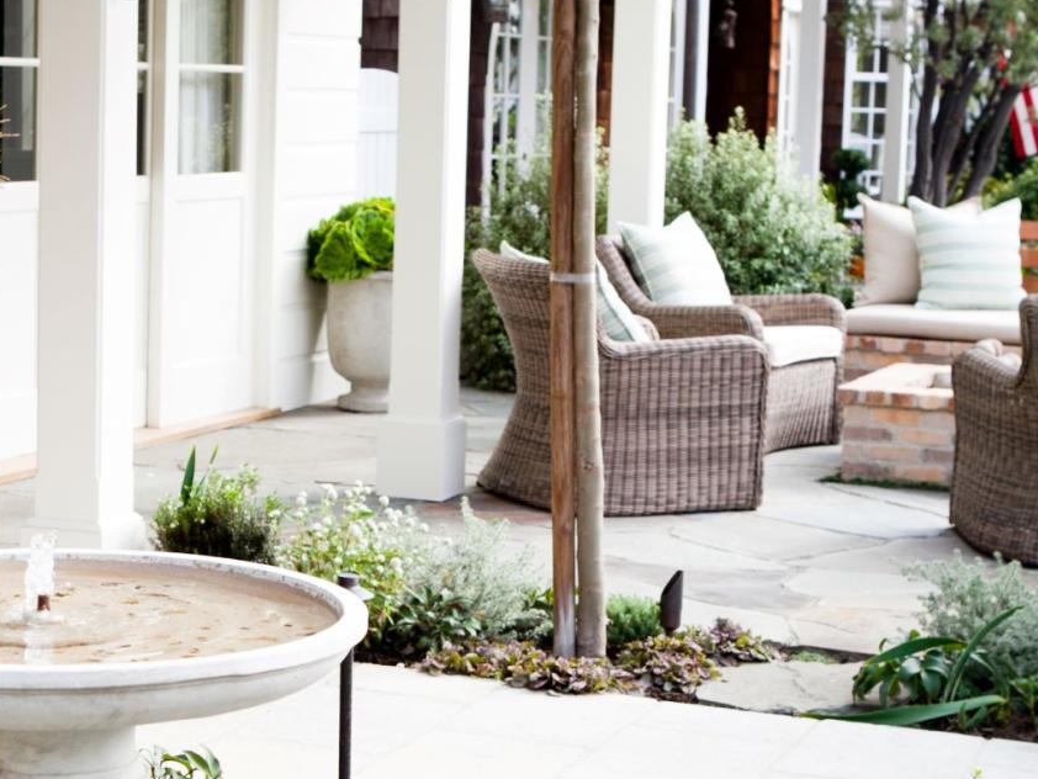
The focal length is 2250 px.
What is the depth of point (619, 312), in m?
8.031
